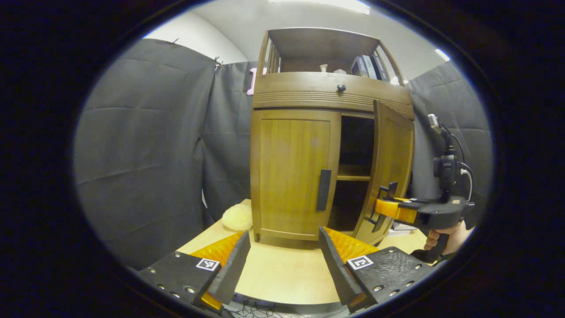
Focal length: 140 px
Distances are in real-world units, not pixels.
The direct distance between the spot at (218, 261) and the spot at (353, 251) works out to 9 cm.
Relative to the camera, the spot at (218, 261) sits at a depth of 6 cm.
The picture puts the spot at (235, 255) at a depth of 7 cm.
In camera coordinates, the spot at (353, 251) has a depth of 7 cm.
